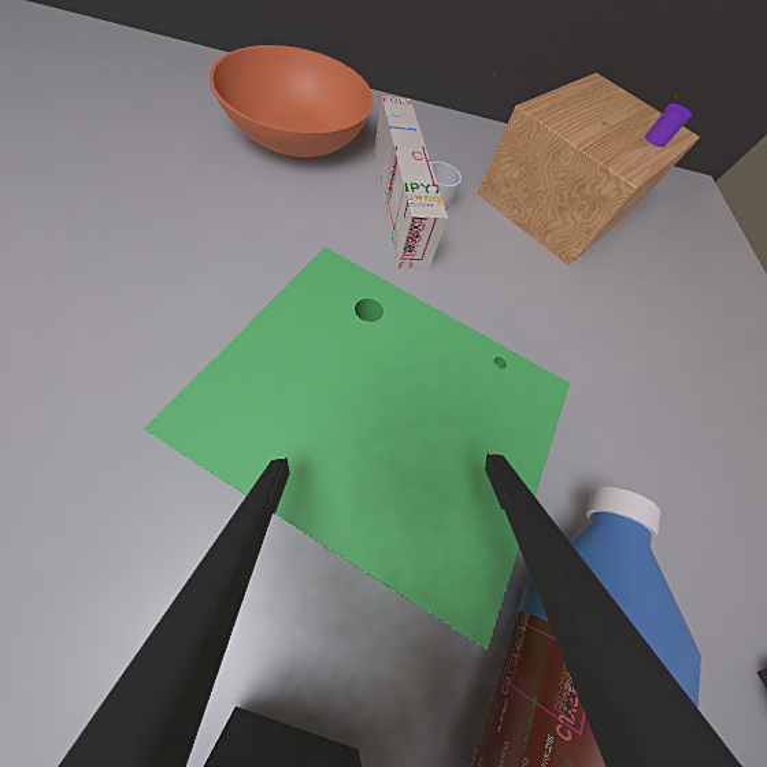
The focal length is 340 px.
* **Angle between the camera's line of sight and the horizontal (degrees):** 63
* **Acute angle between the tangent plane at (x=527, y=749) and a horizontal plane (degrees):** 61
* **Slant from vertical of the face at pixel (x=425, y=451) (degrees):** 90
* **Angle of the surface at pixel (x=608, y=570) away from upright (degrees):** 43
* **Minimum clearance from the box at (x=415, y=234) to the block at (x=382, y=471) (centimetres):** 4.7
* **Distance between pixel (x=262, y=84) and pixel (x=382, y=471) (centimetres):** 37.6
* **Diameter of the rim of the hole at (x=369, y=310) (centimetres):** 1.8
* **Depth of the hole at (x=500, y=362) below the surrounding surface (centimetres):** 0.8
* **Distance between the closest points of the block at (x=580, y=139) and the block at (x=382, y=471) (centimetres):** 15.0
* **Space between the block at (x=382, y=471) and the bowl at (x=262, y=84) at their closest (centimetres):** 11.2
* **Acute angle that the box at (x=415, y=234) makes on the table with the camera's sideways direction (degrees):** 82
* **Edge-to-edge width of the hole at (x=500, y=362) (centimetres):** 0.8
